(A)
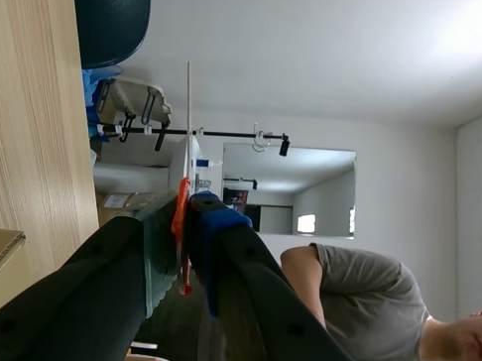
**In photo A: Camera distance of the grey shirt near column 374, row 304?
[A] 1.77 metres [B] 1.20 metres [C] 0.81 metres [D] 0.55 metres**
[C] 0.81 metres

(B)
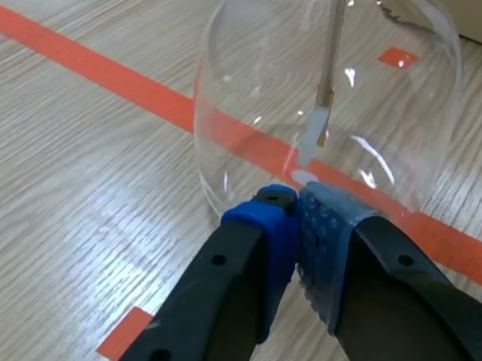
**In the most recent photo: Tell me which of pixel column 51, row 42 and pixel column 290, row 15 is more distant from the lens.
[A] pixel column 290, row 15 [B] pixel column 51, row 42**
[B] pixel column 51, row 42

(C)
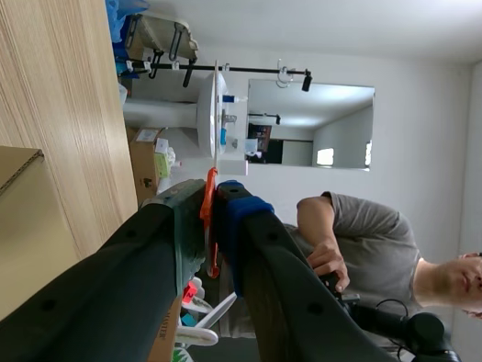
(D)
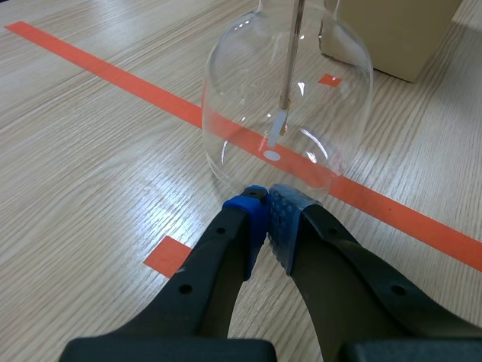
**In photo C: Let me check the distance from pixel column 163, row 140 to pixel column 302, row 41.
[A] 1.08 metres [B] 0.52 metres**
[A] 1.08 metres

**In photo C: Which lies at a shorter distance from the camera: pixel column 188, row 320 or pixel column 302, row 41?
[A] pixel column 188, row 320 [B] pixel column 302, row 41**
[A] pixel column 188, row 320

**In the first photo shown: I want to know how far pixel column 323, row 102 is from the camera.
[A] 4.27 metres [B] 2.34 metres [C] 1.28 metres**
[B] 2.34 metres

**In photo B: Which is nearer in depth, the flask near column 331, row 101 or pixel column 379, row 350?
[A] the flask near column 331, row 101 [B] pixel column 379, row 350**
[B] pixel column 379, row 350

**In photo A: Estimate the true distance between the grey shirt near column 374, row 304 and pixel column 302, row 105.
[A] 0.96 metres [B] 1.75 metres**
[B] 1.75 metres

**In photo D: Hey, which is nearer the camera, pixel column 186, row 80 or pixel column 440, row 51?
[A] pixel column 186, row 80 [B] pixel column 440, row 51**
[A] pixel column 186, row 80

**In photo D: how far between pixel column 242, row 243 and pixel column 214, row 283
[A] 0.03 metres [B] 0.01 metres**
[A] 0.03 metres

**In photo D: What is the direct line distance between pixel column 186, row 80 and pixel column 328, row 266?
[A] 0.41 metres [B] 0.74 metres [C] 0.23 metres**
[C] 0.23 metres

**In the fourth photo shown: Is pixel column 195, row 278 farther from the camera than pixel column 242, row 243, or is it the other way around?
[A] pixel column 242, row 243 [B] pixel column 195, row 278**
[A] pixel column 242, row 243

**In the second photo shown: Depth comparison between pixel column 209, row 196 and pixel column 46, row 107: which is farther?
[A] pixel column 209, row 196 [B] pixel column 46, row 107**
[B] pixel column 46, row 107

